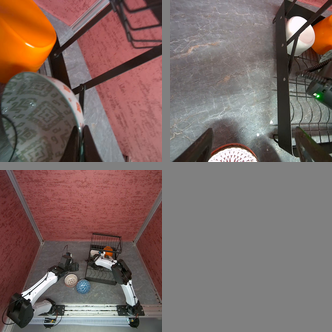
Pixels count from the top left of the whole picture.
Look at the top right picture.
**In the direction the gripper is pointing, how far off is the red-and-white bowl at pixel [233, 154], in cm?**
That'd be 2.6 centimeters.

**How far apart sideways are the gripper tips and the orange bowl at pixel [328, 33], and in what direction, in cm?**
24.5 centimeters right, approximately.

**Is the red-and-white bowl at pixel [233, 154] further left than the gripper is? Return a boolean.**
true

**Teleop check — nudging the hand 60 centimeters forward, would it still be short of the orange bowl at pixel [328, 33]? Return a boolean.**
false

